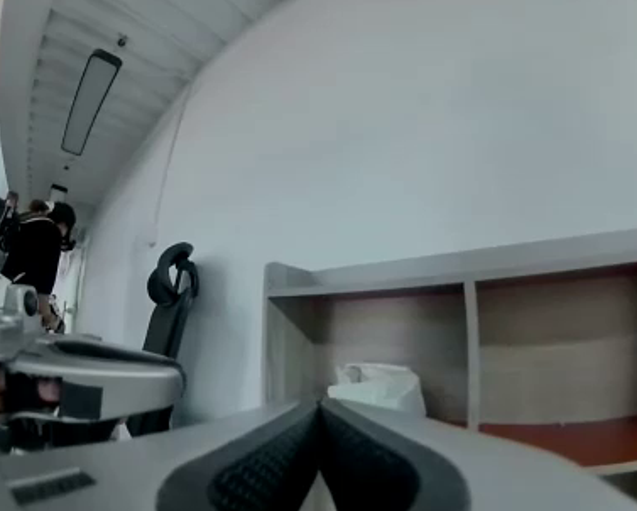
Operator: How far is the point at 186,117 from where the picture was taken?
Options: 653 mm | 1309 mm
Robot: 1309 mm
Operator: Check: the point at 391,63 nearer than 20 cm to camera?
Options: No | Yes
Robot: No
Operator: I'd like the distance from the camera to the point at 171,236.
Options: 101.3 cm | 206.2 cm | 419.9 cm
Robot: 101.3 cm
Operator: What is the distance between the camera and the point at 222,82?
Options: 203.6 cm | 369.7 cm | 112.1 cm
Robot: 112.1 cm
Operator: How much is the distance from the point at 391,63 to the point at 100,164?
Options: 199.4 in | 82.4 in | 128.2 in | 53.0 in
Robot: 128.2 in
